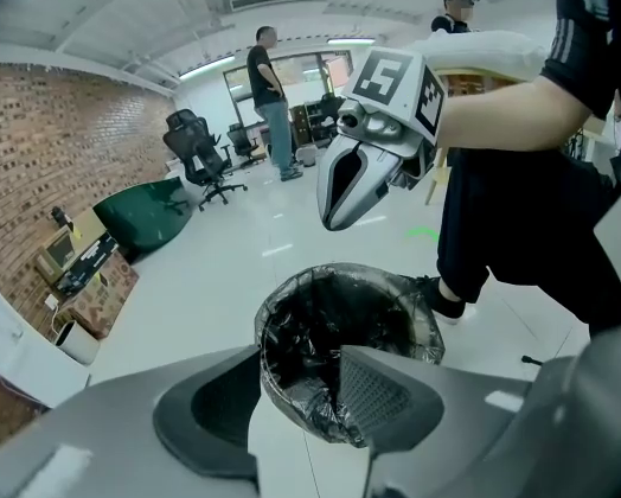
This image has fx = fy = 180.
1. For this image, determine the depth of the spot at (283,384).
Approx. 21.0 centimeters.
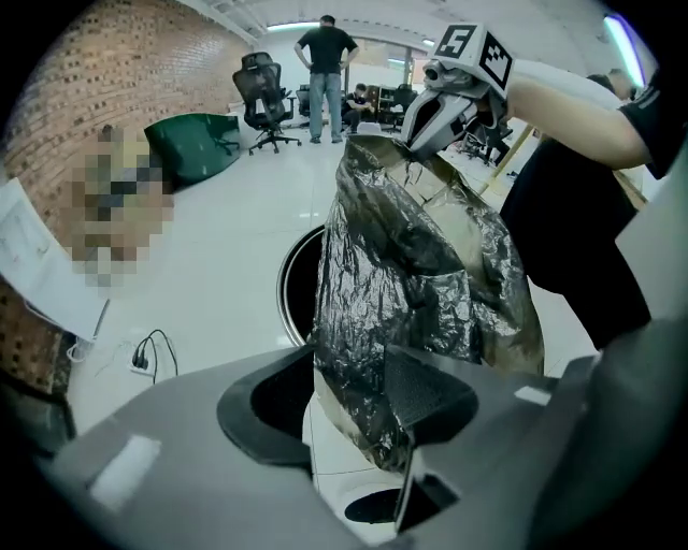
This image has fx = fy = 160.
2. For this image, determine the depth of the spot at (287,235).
Approx. 66.9 centimeters.
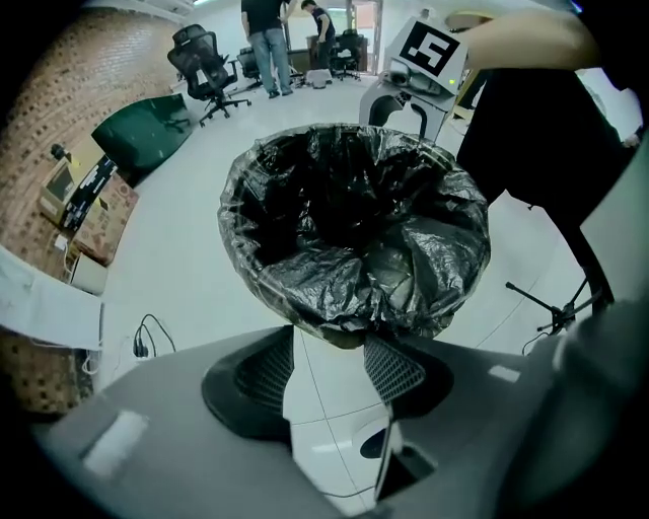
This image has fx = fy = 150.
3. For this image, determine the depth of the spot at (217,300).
Approx. 37.7 centimeters.
